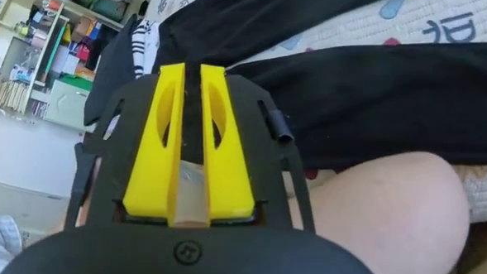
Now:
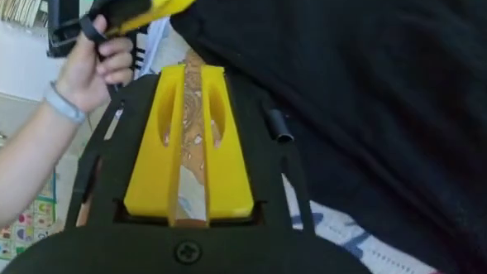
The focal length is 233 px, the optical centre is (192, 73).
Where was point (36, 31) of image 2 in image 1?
[27, 118]
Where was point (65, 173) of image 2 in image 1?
hidden
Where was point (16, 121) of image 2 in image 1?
[9, 205]
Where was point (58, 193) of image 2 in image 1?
hidden
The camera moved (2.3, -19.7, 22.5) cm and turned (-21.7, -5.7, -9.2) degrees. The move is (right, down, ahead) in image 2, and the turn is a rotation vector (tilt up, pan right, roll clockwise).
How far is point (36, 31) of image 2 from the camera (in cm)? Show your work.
Match in image 1: (27, 118)
Lens distortion: too large to triangulate
Estimated depth ≈ 202.8 cm
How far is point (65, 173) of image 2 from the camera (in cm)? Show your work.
Match in image 1: hidden, so can't triangulate
Estimated depth ≈ 161.5 cm
